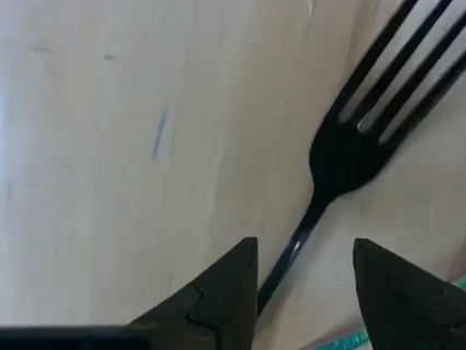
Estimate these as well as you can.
Along the gripper's pointing direction, the slim black fork at (x=381, y=120) lies ahead of the fingertips by 14 mm.
Centering the claw on the slim black fork at (x=381, y=120) means moving it 23 mm right and 38 mm up.
